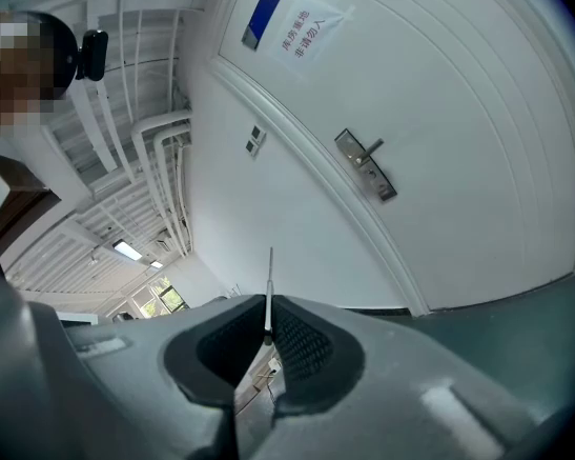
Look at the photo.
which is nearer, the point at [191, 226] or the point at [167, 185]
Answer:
The point at [167, 185]
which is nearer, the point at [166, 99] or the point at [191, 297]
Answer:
The point at [166, 99]
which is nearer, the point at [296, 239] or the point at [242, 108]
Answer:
The point at [242, 108]
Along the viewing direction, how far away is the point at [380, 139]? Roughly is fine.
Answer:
45 cm
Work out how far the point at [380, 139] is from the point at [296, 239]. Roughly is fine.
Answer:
81 cm
